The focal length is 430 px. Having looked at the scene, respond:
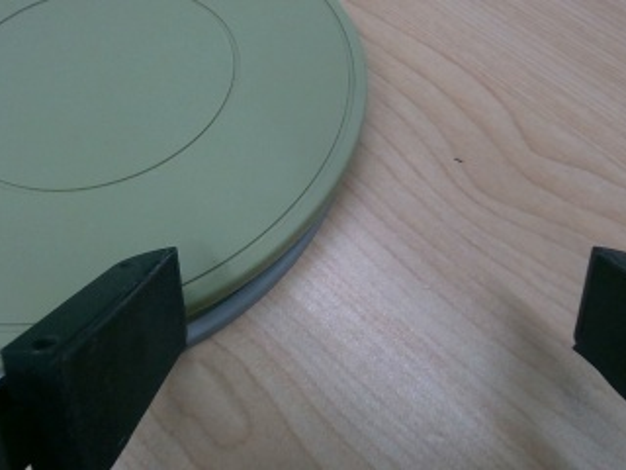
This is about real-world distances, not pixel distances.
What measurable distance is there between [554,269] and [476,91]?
6.8cm

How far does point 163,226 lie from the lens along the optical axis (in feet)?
0.37

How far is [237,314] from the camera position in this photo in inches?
4.38

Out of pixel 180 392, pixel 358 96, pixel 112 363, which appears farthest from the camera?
pixel 358 96

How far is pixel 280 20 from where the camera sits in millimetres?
143

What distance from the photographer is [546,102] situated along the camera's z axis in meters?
0.14

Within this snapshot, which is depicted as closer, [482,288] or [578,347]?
[578,347]

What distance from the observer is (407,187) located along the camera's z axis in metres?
0.13

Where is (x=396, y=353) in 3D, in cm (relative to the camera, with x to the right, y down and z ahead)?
(2.1, 3.0, 10.7)

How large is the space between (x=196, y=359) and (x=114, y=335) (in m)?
0.05

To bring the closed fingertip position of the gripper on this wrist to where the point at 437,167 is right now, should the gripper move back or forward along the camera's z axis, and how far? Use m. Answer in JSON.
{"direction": "forward", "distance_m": 0.019}

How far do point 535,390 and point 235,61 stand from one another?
127 millimetres

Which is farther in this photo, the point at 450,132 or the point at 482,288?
the point at 450,132

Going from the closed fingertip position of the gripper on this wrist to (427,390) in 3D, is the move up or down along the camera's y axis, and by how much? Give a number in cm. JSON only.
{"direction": "down", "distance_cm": 3.2}

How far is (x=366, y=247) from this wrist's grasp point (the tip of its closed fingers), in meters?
0.009

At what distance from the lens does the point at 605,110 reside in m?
0.14

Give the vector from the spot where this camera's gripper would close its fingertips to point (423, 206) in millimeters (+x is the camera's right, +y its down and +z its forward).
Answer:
(16, -15, 13)

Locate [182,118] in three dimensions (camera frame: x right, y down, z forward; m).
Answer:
(-0.038, -0.034, 0.127)

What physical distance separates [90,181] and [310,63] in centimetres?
7.3

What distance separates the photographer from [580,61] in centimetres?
14.9

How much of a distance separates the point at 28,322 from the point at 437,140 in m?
0.12

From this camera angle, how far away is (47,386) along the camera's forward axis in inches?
2.16

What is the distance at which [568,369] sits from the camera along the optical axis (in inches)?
4.05

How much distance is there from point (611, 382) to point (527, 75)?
11.4cm

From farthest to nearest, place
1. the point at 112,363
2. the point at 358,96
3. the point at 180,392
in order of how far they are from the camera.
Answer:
the point at 358,96
the point at 180,392
the point at 112,363

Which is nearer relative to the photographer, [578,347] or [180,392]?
[578,347]

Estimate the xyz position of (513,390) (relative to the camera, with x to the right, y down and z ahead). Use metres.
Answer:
(0.050, 0.038, 0.101)
